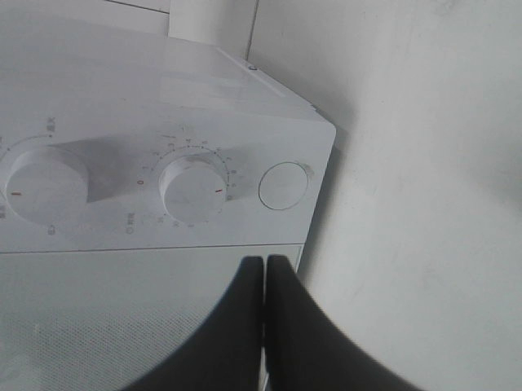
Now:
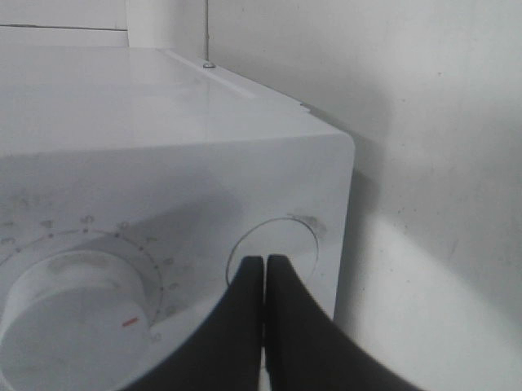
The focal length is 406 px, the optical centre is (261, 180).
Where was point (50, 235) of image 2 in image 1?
[188, 146]
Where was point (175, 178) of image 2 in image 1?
[246, 130]
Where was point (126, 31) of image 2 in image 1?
[168, 14]
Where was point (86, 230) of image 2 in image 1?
[202, 147]
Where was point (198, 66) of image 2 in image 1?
[244, 67]
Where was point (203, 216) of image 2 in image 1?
[255, 152]
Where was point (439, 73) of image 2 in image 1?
[382, 101]
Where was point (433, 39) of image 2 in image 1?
[382, 84]
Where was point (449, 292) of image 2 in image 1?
[369, 211]
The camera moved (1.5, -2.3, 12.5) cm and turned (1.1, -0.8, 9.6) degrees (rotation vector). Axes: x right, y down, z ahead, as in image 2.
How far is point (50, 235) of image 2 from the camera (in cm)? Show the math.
In image 1: (188, 146)
Lens distortion: small
Without the rotation = (188, 146) rotated by (-1.1, 0.8, -9.6) degrees = (190, 166)
Parallax in x = 190 − 50 = 140 px
Pixels from centre = 190 − 261 = -71 px
Depth = (focal length × move right − pixels from centre × move ahead) / parallax = (406 × 1.5 − (-71) × 12.5) / 140 = (609 − (-887.5)) / 140 = 1496.5 / 140 = 10.7 cm
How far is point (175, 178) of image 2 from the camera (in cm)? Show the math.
In image 1: (246, 130)
Lens distortion: small
Without the rotation = (246, 130) rotated by (-1.1, 0.8, -9.6) degrees = (244, 141)
Parallax in x = 244 − 175 = 69 px
Pixels from centre = 244 − 261 = -17 px
Depth = (focal length × move right − pixels from centre × move ahead) / parallax = (406 × 1.5 − (-17) × 12.5) / 69 = (609 − (-212.5)) / 69 = 821.5 / 69 = 11.9 cm
